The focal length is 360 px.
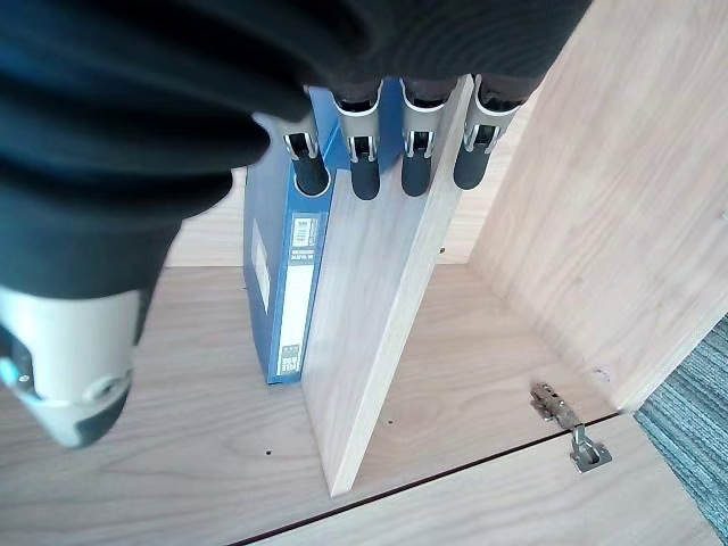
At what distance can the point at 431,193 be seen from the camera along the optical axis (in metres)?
0.146

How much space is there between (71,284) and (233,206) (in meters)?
0.435

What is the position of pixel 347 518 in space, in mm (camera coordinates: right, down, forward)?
(1, 167, 264)

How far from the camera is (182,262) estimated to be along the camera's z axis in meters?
0.491

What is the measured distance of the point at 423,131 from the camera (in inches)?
4.47

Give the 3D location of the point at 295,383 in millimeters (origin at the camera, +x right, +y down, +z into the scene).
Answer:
(-51, 92, 355)

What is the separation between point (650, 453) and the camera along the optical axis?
378 millimetres

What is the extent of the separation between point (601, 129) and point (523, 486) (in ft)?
1.412

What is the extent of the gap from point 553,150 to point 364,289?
46.0 centimetres

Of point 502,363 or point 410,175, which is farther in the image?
point 502,363

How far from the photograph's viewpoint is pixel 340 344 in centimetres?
25.3

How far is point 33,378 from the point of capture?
7.2cm

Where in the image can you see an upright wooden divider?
(375,330)

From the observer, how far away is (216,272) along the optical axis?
0.495 m

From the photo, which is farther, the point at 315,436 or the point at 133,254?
the point at 315,436

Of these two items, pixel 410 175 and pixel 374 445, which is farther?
pixel 374 445

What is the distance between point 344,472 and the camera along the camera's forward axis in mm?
261

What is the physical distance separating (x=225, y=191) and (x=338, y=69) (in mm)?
29
